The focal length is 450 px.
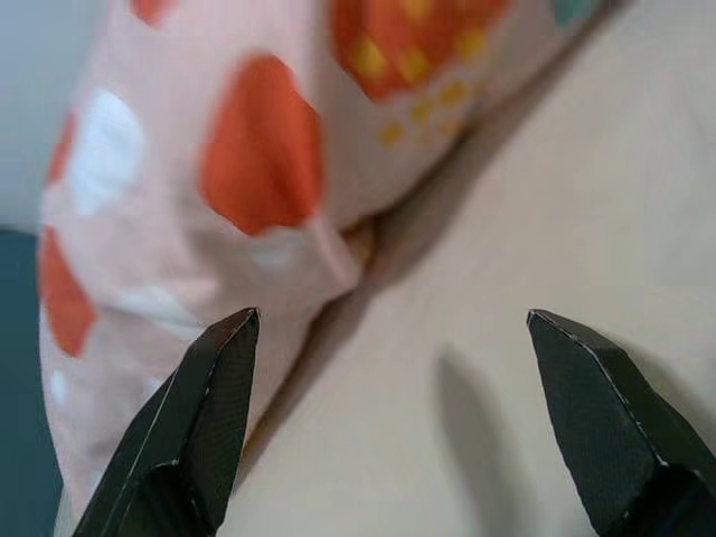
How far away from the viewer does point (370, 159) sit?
0.607 ft

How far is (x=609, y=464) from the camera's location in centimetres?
7.7

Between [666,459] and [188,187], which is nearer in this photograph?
[666,459]

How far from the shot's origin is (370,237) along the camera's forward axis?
26.2 centimetres

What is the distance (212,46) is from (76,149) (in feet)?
0.35

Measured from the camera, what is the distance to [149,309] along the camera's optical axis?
198 millimetres

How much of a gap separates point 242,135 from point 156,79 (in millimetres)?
46

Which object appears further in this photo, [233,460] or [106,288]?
[106,288]

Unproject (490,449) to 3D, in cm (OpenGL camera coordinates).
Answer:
(4.0, -5.7, -13.6)

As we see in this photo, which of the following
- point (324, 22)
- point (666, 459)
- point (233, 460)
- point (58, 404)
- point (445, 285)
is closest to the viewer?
point (666, 459)

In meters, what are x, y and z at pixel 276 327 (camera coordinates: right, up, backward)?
(-0.043, -0.035, -0.237)

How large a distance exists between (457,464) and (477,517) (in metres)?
0.02

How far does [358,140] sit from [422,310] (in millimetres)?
83

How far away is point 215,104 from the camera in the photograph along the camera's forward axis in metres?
0.16

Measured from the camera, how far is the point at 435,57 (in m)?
0.16

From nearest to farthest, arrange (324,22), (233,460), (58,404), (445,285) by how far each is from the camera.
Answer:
(233,460)
(324,22)
(445,285)
(58,404)

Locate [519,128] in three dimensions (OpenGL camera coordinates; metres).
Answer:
(0.074, 0.061, -0.208)

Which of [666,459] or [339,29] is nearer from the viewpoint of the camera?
[666,459]

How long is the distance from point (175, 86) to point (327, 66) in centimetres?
5.9

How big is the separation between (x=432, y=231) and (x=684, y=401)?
14.2 centimetres

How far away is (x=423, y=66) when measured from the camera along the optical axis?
16.1 centimetres

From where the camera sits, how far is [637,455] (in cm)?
7.0

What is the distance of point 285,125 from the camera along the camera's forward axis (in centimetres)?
15.5
